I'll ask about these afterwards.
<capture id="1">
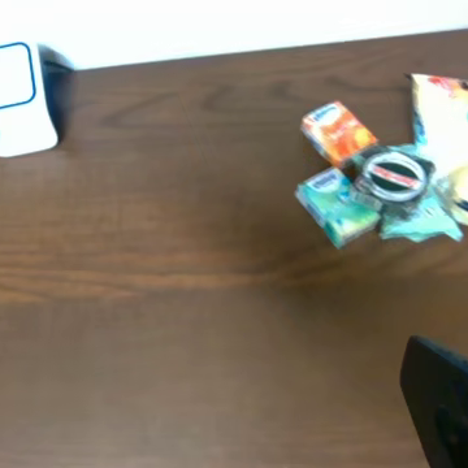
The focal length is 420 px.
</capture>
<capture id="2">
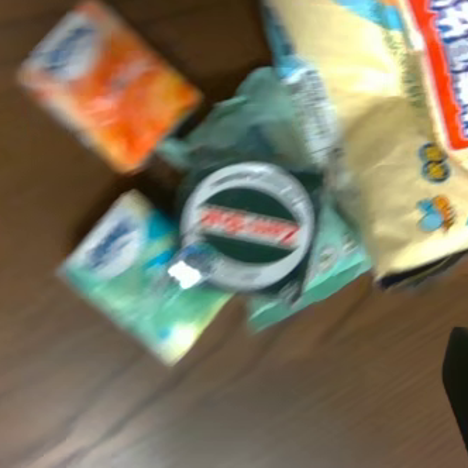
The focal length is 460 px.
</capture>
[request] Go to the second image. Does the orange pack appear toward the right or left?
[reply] left
